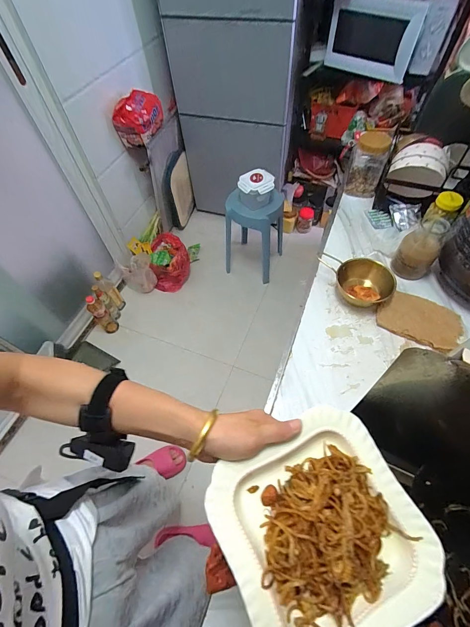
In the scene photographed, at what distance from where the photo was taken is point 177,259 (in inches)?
65.40

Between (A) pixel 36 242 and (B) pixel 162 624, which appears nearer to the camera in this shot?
(B) pixel 162 624

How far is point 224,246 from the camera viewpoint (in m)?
1.913

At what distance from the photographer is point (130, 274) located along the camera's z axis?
163.4 cm

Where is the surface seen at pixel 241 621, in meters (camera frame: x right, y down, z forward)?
(0.009, 0.471, 0.454)

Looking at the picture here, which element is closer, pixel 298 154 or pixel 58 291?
pixel 58 291

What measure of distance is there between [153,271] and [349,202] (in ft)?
3.688

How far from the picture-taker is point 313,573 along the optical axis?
0.278m

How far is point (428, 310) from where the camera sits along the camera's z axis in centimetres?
73.4

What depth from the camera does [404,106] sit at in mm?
1718

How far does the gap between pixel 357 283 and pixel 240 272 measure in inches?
45.10

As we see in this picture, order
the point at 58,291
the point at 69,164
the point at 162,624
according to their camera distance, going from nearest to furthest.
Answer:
the point at 162,624
the point at 69,164
the point at 58,291

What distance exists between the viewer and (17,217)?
4.666 feet

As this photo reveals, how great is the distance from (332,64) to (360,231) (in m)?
1.290

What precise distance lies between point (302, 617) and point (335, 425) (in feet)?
0.596

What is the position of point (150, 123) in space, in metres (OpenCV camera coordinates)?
(-0.402, -0.899, 1.411)

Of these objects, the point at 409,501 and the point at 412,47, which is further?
the point at 412,47

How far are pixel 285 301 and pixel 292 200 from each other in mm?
731

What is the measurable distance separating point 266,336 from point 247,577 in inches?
54.63

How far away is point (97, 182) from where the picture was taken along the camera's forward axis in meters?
1.411

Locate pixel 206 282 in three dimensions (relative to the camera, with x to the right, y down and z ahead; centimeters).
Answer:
(-17.8, -19.7, 188.5)

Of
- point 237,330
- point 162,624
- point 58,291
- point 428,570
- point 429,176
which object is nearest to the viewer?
point 428,570

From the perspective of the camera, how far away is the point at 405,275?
769mm
